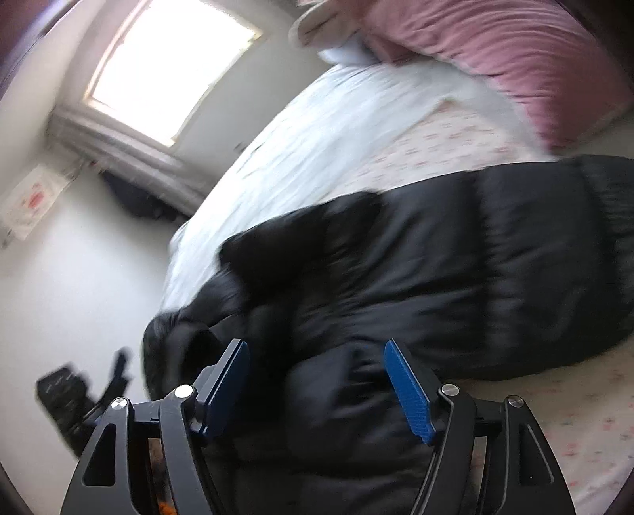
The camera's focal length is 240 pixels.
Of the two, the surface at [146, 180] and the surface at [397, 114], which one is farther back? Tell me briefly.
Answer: The surface at [146, 180] is more distant.
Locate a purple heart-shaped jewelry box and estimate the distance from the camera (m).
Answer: I don't see any purple heart-shaped jewelry box in this image.
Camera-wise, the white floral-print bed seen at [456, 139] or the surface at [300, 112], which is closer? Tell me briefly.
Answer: Going with the white floral-print bed seen at [456, 139].
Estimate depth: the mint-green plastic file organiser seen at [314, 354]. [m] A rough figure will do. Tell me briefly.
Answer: The camera can't see the mint-green plastic file organiser from here.
